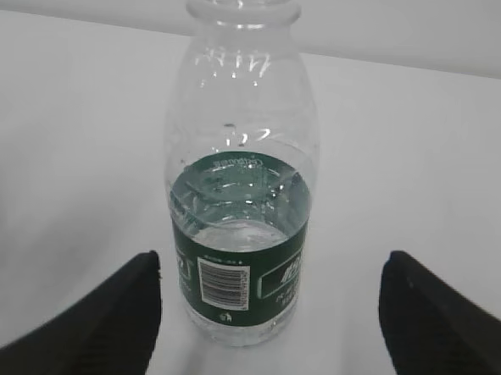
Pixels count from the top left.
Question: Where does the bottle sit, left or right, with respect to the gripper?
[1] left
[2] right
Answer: [1] left

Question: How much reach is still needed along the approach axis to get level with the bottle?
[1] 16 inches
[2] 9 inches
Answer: [2] 9 inches

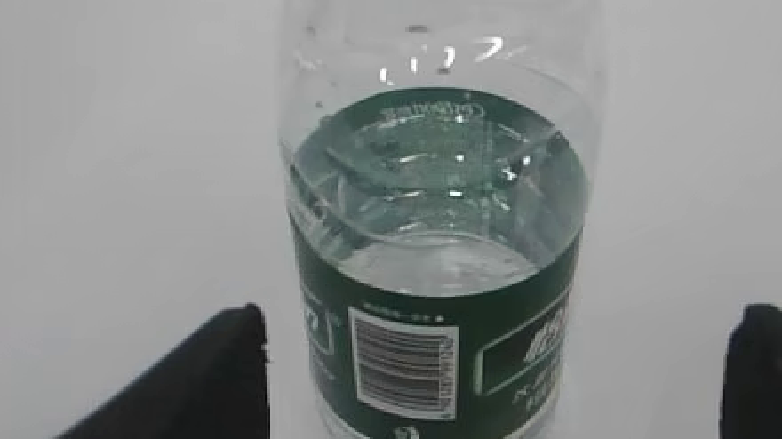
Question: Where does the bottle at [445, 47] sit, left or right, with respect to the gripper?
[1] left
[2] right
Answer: [1] left

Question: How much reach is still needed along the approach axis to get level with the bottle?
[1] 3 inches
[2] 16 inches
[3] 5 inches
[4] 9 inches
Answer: [4] 9 inches

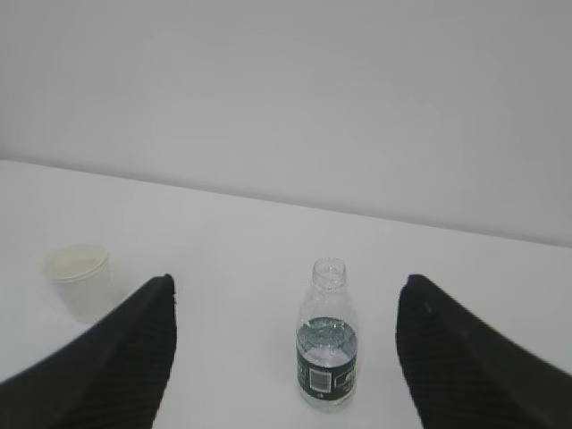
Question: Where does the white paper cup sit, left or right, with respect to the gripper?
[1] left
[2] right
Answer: [1] left

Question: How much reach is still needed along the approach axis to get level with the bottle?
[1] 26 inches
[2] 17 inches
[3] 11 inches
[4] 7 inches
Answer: [4] 7 inches

